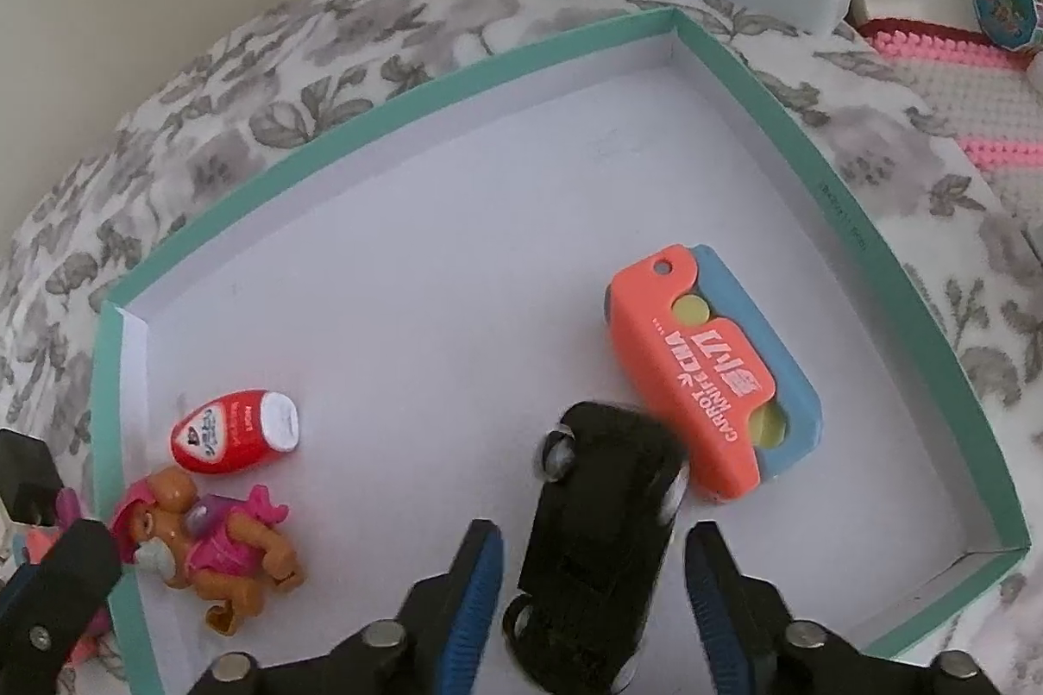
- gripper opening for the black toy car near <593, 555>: 3 centimeters
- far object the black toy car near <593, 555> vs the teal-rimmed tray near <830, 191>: the teal-rimmed tray
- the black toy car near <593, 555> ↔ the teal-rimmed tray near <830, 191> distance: 13 centimeters
